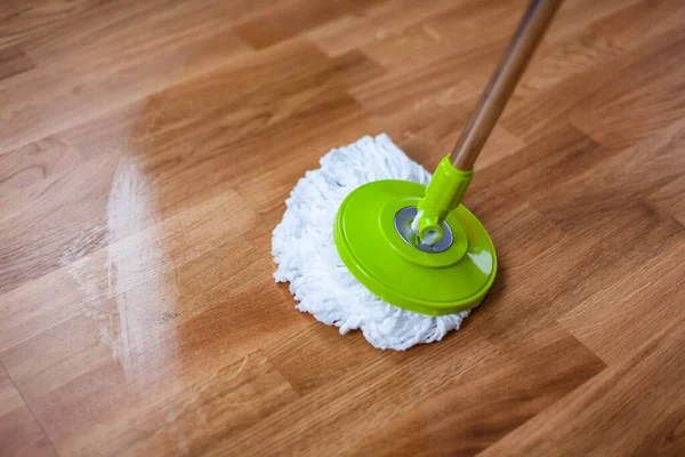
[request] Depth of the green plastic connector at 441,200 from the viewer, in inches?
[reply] 41.2 in.
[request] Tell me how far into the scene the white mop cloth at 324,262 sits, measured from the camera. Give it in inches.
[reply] 42.2 in.
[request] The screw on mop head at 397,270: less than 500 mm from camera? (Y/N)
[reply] N.
